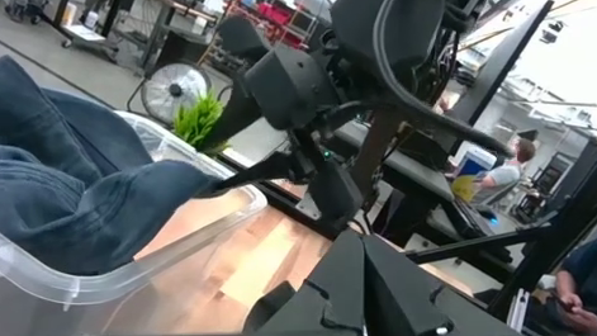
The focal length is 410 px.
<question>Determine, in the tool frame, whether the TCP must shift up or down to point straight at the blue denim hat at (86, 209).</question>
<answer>Shift down.</answer>
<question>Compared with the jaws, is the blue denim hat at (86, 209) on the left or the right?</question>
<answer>Left!</answer>
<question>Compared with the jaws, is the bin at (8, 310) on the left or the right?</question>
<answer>Left!</answer>
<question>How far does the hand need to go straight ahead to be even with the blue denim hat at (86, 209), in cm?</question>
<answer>11.7 cm in the pointing direction.</answer>
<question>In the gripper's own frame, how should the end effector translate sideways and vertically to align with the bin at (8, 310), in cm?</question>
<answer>The gripper should go 19.2 cm to the left and 9.2 cm down.</answer>
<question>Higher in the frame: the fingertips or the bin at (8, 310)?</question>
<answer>The fingertips are higher in the frame.</answer>
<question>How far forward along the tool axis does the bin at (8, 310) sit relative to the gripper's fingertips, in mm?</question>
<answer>94 mm more.</answer>
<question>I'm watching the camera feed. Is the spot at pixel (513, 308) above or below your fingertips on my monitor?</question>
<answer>In the photo, the spot at pixel (513, 308) is below the fingertips.</answer>
